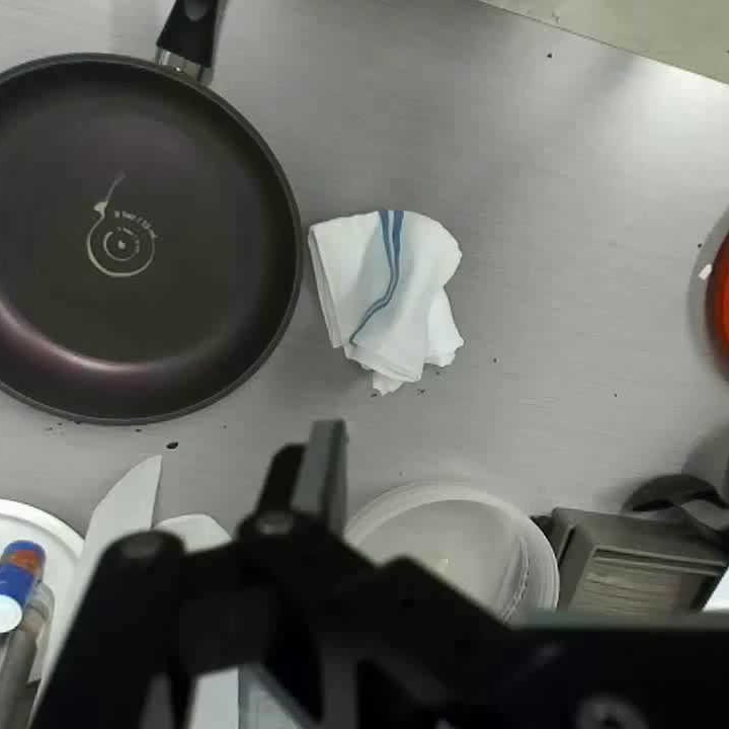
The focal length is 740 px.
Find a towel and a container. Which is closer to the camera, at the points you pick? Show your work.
Towel: pixel (391, 288), depth ~ 69.9 cm
Container: pixel (512, 533), depth ~ 79.9 cm
Comparison: 69.9 < 79.9
Answer: towel
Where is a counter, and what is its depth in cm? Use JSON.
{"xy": [557, 274], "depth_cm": 75.3}
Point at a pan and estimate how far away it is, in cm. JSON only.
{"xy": [111, 253], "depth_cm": 66.4}
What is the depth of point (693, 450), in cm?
85.4
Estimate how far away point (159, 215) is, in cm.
66.2
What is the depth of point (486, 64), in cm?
67.2
